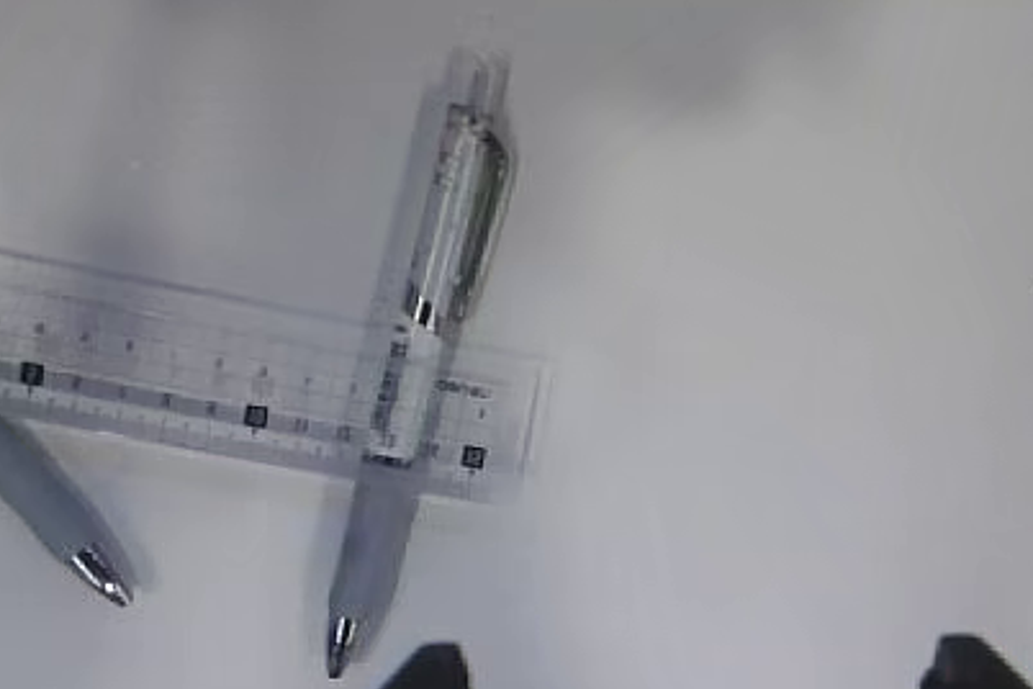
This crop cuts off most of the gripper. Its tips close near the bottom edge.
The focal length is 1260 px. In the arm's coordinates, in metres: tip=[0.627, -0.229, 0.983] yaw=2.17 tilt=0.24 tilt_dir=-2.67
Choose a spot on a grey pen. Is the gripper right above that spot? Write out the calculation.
Grey pen: at (461, 217)
Where the gripper would land: (653, 366)
Error right in the picture ≈ -0.044 m
Error up in the picture ≈ 0.036 m
Picture right, in the arm's axes = (cos(yaw), sin(yaw)) = (cos(2.17), sin(2.17)) = (-0.564, 0.826)
Picture up, in the arm's axes = (-sin(yaw), cos(yaw)) = (-0.826, -0.564)
Move = error right × picture right + error up × picture up = -0.044 × (-0.564, 0.826) + 0.036 × (-0.826, -0.564) = (-0.005, -0.057) m
New position = tip + move = (0.627, -0.229) + (-0.005, -0.057) = (0.622, -0.286) m
Length of the move = √((-0.005)² + (-0.057)²) = 0.057 m
Lined up (within 0.02 m)? 0.057 ≥ 0.02, so no
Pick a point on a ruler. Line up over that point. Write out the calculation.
Ruler: at (142, 358)
Where the gripper would land: (653, 366)
Error right in the picture ≈ -0.116 m
Error up in the picture ≈ 0.004 m
Picture right, in the arm's axes = (cos(yaw), sin(yaw)) = (cos(2.17), sin(2.17)) = (-0.564, 0.826)
Picture up, in the arm's axes = (-sin(yaw), cos(yaw)) = (-0.826, -0.564)
Move = error right × picture right + error up × picture up = -0.116 × (-0.564, 0.826) + 0.004 × (-0.826, -0.564) = (0.062, -0.098) m
New position = tip + move = (0.627, -0.229) + (0.062, -0.098) = (0.689, -0.327) m
Length of the move = √(0.062² + (-0.098)²) = 0.116 m
Lined up to begin with (within 0.02 m)? 0.116 ≥ 0.02, so no
